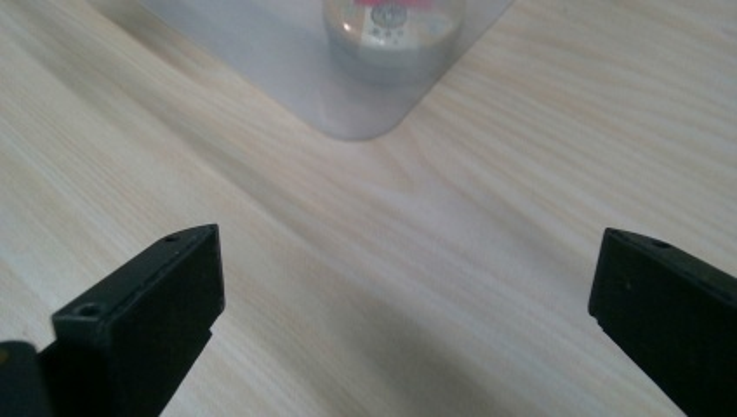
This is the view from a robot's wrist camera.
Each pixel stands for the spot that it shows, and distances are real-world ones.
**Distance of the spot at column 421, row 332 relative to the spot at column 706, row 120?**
18.4 centimetres

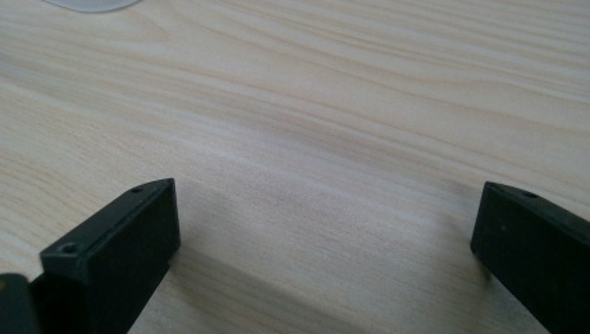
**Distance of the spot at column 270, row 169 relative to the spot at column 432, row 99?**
7.3 centimetres

